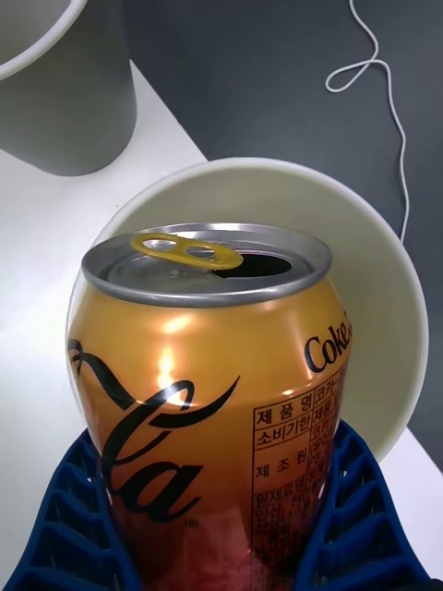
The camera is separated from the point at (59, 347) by 44 centimeters.
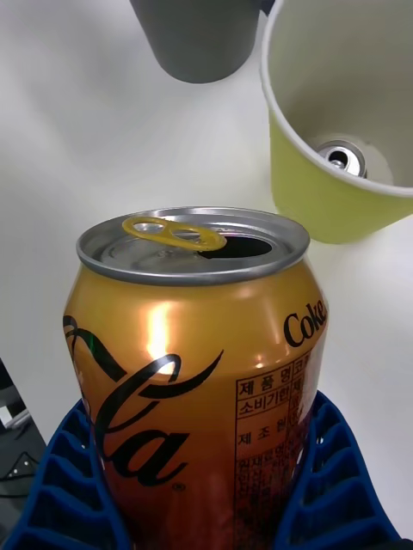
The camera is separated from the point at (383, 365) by 41 centimeters.
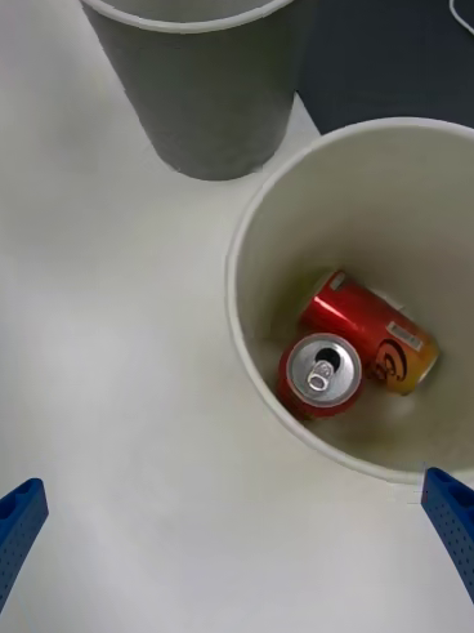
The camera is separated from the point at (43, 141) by 60 centimeters.
